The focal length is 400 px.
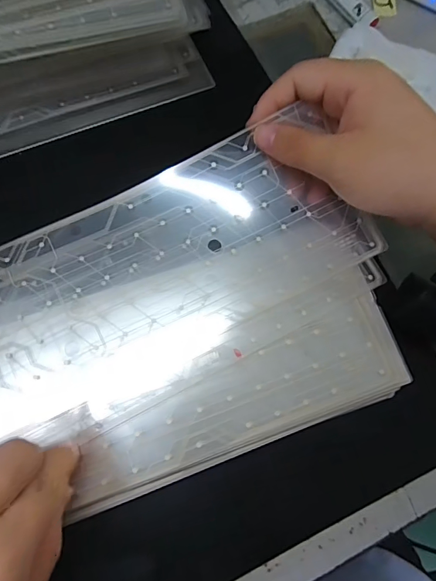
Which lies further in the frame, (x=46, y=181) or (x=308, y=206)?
(x=46, y=181)

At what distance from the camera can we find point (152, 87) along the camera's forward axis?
1.014ft

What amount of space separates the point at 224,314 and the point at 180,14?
0.188m

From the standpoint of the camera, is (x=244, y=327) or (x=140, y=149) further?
(x=140, y=149)

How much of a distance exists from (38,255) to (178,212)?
9.2 centimetres

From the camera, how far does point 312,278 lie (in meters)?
0.257

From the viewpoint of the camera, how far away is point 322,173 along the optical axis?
23.5 cm

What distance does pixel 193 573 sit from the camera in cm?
22.2

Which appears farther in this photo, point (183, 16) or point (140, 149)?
point (140, 149)

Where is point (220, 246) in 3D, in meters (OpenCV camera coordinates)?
(0.001, -0.029, 0.259)

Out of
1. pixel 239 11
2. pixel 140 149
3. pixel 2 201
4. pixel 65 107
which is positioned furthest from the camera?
pixel 140 149

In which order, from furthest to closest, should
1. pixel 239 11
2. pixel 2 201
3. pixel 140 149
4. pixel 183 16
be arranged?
pixel 140 149
pixel 2 201
pixel 239 11
pixel 183 16

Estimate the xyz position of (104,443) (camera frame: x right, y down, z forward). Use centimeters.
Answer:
(-6.3, 8.6, 21.8)

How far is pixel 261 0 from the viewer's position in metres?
0.353

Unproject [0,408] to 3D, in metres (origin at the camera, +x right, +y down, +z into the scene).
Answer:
(-0.123, 0.067, 0.221)

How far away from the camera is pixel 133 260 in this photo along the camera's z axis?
251 millimetres

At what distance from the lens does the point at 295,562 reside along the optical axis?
22.8 cm

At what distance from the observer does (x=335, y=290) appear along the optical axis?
0.256 meters

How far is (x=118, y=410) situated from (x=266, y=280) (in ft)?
0.393

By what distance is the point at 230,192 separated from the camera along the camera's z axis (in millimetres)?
265

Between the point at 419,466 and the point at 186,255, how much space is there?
19.8 cm

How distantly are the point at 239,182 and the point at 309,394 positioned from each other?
142 mm

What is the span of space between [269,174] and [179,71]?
0.122 meters
